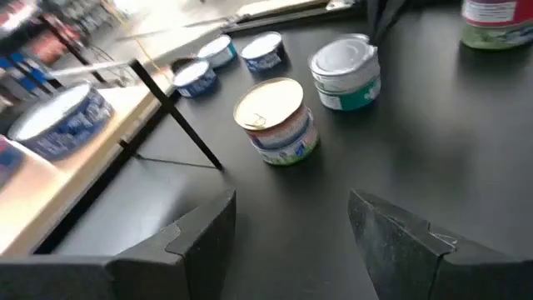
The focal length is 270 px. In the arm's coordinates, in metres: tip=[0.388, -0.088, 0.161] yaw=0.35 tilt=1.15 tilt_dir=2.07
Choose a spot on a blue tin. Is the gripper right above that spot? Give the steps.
Blue tin: pixel (62, 123)
Spot straight below the gripper: below the picture
Offset right in the picture ≈ -0.205 m
Offset up in the picture ≈ 0.122 m
Picture right, in the arm's axes = (cos(yaw), sin(yaw)) = (cos(0.35), sin(0.35)) = (0.939, 0.343)
Picture up, in the arm's axes = (-sin(yaw), cos(yaw)) = (-0.343, 0.939)
Move = offset right · picture right + offset up · picture up = -0.205 · (0.939, 0.343) + 0.122 · (-0.343, 0.939) = (-0.234, 0.044) m
Target = tip + move = (0.388, -0.088) + (-0.234, 0.044) = (0.154, -0.044) m
Length of the move = √((-0.234)² + 0.044²) = 0.238 m
Lined up (within 0.02 m)? 0.238 ≥ 0.02, so no
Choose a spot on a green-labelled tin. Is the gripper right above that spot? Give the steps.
Green-labelled tin: pixel (351, 100)
Spot straight below the gripper: below the picture
Offset right in the picture ≈ 0.055 m
Offset up in the picture ≈ 0.232 m
Picture right, in the arm's axes = (cos(yaw), sin(yaw)) = (cos(0.35), sin(0.35)) = (0.939, 0.343)
Picture up, in the arm's axes = (-sin(yaw), cos(yaw)) = (-0.343, 0.939)
Move = offset right · picture right + offset up · picture up = 0.055 · (0.939, 0.343) + 0.232 · (-0.343, 0.939) = (-0.028, 0.237) m
Target = tip + move = (0.388, -0.088) + (-0.028, 0.237) = (0.360, 0.149) m
Length of the move = √((-0.028)² + 0.237²) = 0.239 m
Lined up (within 0.02 m)? 0.239 ≥ 0.02, so no
